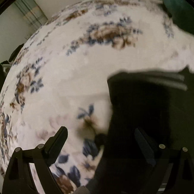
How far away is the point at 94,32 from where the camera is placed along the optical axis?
0.231 metres

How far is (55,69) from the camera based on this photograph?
20.7 centimetres

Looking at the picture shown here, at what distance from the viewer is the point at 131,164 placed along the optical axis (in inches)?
3.95

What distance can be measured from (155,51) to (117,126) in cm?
18.4

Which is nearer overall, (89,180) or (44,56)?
(89,180)

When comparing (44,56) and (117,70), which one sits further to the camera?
(44,56)

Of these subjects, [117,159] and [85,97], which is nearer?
[117,159]

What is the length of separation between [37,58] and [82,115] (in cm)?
28.4

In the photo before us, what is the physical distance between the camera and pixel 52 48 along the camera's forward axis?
25.1 cm

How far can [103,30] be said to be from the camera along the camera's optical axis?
0.225 m

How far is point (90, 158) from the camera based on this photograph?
0.403 ft

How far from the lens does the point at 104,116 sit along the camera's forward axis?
14.2 cm

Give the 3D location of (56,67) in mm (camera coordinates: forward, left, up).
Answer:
(210, 104, 76)

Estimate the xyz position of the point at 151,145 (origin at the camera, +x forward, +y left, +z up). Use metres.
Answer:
(0.067, -0.051, -0.045)

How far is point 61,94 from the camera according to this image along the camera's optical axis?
0.580 ft

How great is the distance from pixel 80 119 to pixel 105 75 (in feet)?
0.298

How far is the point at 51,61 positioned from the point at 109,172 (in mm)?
291
